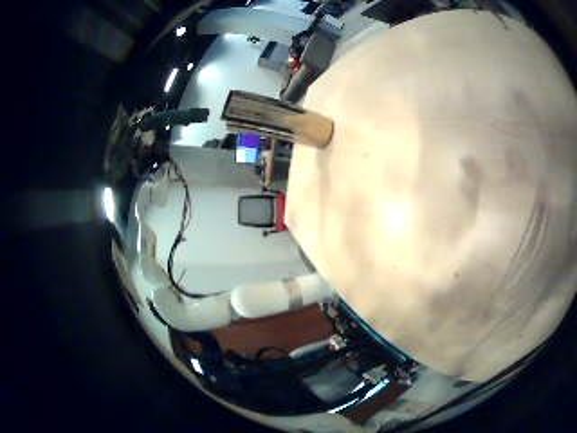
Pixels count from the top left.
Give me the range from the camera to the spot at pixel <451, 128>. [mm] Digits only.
148

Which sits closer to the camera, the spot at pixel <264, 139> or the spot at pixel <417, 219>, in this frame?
spot at pixel <417, 219>

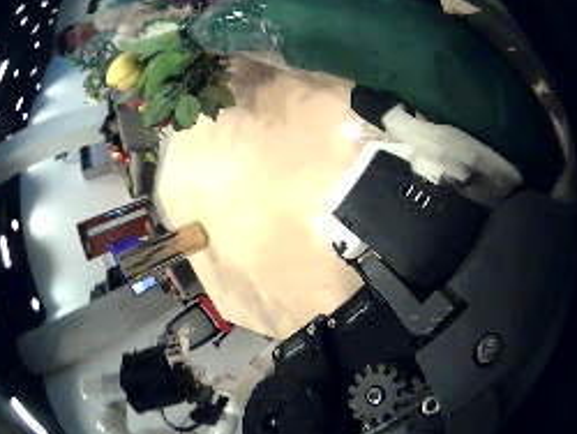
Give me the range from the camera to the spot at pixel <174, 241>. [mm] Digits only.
451

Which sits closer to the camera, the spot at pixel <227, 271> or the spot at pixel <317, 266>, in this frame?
spot at pixel <317, 266>

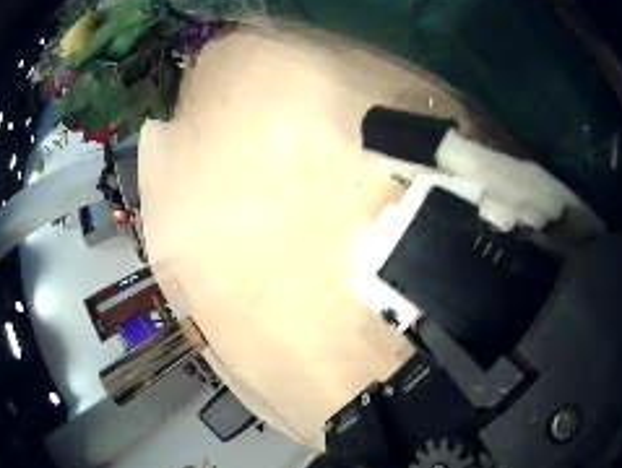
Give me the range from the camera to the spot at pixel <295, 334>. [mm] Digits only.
142

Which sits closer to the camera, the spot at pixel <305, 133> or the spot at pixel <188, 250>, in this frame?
spot at pixel <305, 133>

